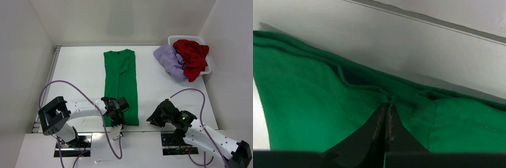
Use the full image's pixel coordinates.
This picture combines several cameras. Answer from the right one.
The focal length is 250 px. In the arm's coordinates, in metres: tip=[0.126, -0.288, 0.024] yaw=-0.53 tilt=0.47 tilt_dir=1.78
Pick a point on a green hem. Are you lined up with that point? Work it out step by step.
Green hem: at (307, 97)
Spot straight below the gripper: (391, 100)
Error right in the image ≈ -0.062 m
Error up in the image ≈ -0.011 m
Image right, in the arm's axes = (cos(yaw), sin(yaw)) = (cos(-0.53), sin(-0.53)) = (0.863, -0.506)
Image up, in the arm's axes = (-sin(yaw), cos(yaw)) = (0.506, 0.863)
Move = error right * image right + error up * image up = -0.062 * (0.863, -0.506) + (-0.011) * (0.506, 0.863) = (-0.059, 0.022) m
Goal = tip + move = (0.126, -0.288) + (-0.059, 0.022) = (0.067, -0.266) m
Distance to move = sqrt((-0.059)^2 + 0.022^2) = 0.063 m
Lined up (within 0.02 m)? 0.063 >= 0.02, so no
